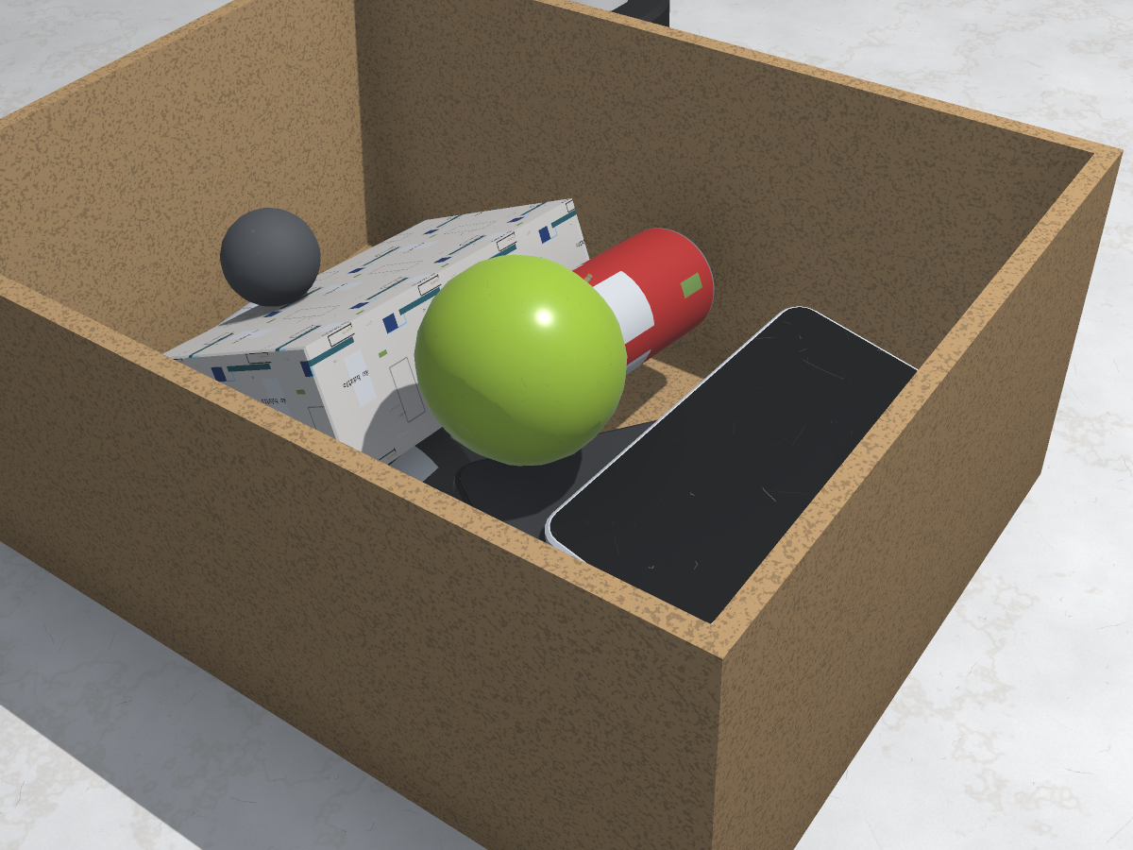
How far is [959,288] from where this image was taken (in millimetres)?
604

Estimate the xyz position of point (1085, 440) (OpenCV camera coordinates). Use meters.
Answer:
(0.247, 0.007, 0.661)

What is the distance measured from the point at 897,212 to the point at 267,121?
1.041 feet

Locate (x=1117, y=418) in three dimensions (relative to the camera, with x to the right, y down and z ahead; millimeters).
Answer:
(266, -3, 672)

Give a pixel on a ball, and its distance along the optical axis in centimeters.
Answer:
(270,257), 58.6 centimeters

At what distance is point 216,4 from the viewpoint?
1.07m

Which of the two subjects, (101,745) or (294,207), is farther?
(294,207)

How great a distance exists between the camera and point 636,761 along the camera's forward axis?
408 millimetres

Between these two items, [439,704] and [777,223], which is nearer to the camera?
[439,704]

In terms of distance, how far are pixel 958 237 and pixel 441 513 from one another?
0.978ft

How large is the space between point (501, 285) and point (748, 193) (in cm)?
19.5

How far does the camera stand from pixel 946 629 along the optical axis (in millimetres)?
577

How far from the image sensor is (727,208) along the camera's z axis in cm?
65.6

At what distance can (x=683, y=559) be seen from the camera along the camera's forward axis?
0.50 m

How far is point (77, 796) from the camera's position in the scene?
1.742 ft

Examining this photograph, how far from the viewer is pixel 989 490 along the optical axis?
1.834 ft

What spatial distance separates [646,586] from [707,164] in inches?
9.34

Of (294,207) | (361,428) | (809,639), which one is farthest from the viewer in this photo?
(294,207)
